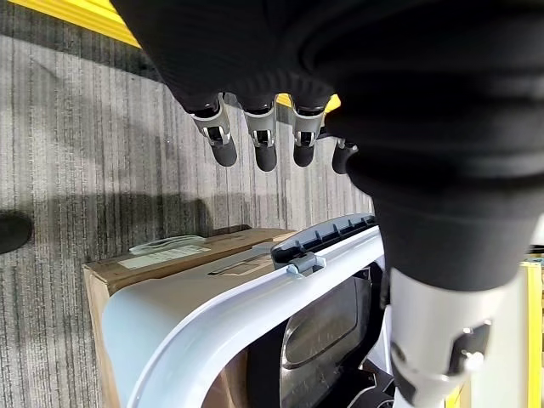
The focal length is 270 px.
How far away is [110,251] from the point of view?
19.82 inches

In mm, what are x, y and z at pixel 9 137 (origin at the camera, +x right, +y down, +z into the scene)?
(-416, -128, 410)

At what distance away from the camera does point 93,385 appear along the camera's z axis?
0.49m

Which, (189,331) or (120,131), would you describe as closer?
(189,331)

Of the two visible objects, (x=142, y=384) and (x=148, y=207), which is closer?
(x=142, y=384)

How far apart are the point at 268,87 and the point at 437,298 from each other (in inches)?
2.88

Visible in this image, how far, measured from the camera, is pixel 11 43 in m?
0.41

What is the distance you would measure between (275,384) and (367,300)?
222mm

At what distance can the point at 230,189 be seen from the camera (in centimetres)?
68.6

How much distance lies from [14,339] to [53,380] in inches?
3.81

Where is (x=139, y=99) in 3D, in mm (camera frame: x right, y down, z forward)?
(-277, -240, 534)

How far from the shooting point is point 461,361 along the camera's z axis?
65mm

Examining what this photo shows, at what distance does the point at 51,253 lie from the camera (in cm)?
44.5

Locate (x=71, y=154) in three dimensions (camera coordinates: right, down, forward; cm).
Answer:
(-35.8, -11.4, 46.3)

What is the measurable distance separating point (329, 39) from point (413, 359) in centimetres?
7.9

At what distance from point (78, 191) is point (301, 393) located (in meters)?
0.48

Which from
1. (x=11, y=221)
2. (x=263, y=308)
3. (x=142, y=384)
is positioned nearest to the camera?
(x=142, y=384)

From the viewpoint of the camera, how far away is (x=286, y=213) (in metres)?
0.83

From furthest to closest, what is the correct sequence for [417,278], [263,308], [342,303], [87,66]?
[87,66] > [342,303] > [263,308] > [417,278]

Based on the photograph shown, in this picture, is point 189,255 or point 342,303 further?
point 189,255

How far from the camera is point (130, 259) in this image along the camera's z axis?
47.1 centimetres

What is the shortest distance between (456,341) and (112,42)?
66.8cm

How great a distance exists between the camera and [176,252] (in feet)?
1.61
